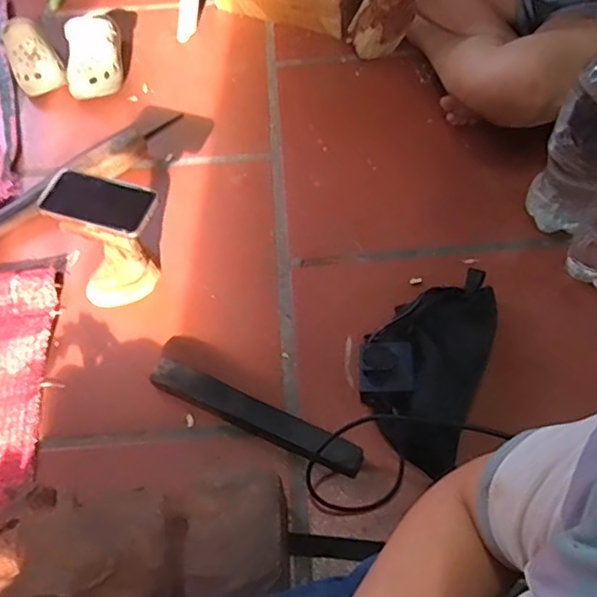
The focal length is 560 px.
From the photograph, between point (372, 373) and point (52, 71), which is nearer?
point (372, 373)

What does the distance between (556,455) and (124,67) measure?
1113 millimetres

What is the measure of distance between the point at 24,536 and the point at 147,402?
0.228m

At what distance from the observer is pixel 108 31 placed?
1.093 metres

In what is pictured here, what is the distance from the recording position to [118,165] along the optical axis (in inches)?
38.41

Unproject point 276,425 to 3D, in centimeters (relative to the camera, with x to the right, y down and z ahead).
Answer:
(-2.8, 16.5, 73.4)

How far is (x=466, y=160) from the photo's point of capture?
3.143 feet

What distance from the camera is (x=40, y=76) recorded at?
3.514 feet

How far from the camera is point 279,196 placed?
0.955 metres

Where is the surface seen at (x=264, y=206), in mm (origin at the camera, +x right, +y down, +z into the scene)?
(-57, -154, 944)

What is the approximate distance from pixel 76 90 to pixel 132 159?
0.704 feet

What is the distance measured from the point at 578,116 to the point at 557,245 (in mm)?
212

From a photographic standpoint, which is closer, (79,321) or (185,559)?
(185,559)

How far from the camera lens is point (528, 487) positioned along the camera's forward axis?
311 millimetres

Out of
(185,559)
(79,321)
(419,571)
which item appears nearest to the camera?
(419,571)

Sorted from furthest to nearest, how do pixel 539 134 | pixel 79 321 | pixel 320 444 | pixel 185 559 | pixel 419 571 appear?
pixel 539 134
pixel 79 321
pixel 320 444
pixel 185 559
pixel 419 571

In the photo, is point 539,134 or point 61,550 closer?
point 61,550

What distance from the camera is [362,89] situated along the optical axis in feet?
3.508

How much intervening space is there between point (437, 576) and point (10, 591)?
1.520 feet

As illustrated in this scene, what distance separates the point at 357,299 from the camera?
844 millimetres

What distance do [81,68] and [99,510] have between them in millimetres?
820

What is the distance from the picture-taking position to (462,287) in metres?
0.816

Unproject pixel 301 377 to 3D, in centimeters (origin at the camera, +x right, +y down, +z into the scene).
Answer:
(0.4, 11.1, 78.9)
